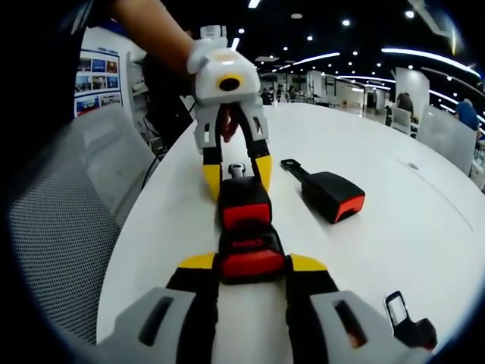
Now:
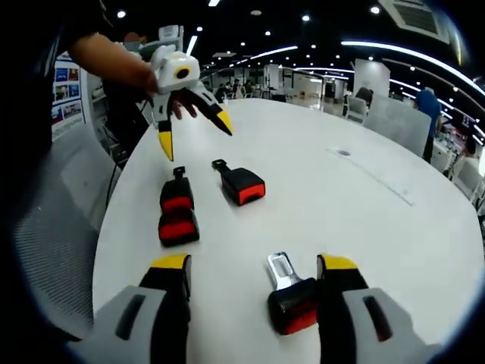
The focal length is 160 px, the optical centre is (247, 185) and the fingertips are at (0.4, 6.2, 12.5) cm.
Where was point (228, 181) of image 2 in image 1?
[319, 189]
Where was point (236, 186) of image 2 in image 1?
[335, 198]
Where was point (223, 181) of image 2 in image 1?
[304, 187]
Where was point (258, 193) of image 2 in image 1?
[354, 208]
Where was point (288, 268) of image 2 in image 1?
[403, 311]
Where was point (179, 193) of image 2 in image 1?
[250, 200]
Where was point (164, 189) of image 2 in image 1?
[222, 191]
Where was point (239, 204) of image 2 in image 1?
[332, 220]
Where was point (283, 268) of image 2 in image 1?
[398, 311]
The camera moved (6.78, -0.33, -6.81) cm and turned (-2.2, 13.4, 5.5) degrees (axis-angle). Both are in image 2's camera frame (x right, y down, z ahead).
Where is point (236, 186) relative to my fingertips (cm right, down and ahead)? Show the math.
In image 1: (335, 198)
Lens distortion: too large to triangulate
Depth: about 22.9 cm
Right of the camera = (x - centre x) * depth / focal length = (236 - 247) * 22.9 / 160 = -1.6 cm
Down from the camera = (y - centre y) * depth / focal length = (186 - 185) * 22.9 / 160 = 0.1 cm
From the fingertips = (right, down, depth) - fingertips = (-1.6, 0.1, 22.9) - (0.4, 6.2, 12.5) = (-2.0, -6.1, 10.4) cm
Between the fingers? no
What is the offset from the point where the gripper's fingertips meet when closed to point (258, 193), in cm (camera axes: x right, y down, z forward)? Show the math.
In image 1: (354, 208)
Lens distortion: too large to triangulate
Depth: about 23.8 cm
Right of the camera = (x - centre x) * depth / focal length = (258 - 247) * 23.8 / 160 = 1.6 cm
Down from the camera = (y - centre y) * depth / focal length = (193 - 185) * 23.8 / 160 = 1.2 cm
From the fingertips = (right, down, depth) - fingertips = (1.6, 1.2, 23.8) - (0.4, 6.2, 12.5) = (1.2, -5.0, 11.3) cm
Between the fingers? no
